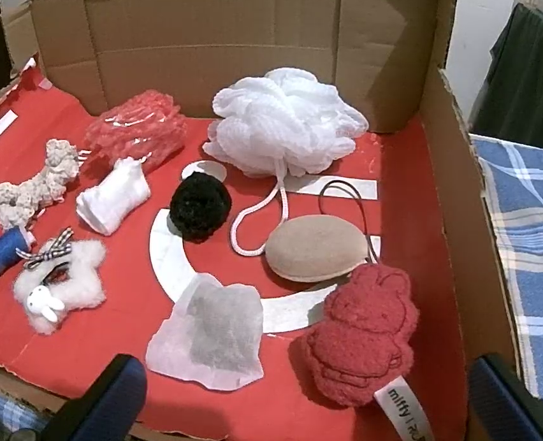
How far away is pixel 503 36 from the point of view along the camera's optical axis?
3.140ft

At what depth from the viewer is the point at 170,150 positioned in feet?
0.911

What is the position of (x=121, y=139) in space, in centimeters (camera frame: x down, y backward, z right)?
(-5.4, -24.3, -10.0)

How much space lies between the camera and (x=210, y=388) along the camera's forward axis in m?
0.157

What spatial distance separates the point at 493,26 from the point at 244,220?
115.8cm

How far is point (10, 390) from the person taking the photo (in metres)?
0.123

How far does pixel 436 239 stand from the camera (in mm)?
192

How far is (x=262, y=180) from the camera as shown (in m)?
0.269

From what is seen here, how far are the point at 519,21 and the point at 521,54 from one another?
0.383ft

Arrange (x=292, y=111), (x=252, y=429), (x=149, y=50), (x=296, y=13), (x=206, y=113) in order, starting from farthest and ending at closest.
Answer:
(x=206, y=113), (x=149, y=50), (x=296, y=13), (x=292, y=111), (x=252, y=429)

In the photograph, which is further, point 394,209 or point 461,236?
point 394,209

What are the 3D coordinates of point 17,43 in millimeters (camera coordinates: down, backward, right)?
(-165, -277, -236)

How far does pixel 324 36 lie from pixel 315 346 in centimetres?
22.0

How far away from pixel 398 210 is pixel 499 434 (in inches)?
6.77

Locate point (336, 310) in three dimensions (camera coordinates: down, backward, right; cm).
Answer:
(3.8, -16.1, 2.7)

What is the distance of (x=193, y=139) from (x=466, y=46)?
1.085 metres

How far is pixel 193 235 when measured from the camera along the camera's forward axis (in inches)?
8.68

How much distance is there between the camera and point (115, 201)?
0.226 meters

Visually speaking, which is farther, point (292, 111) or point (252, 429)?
point (292, 111)

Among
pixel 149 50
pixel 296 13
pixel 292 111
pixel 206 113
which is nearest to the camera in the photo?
pixel 292 111

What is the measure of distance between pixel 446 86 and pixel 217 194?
0.493ft

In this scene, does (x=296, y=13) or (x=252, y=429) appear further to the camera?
(x=296, y=13)

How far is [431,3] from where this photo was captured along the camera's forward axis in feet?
0.734
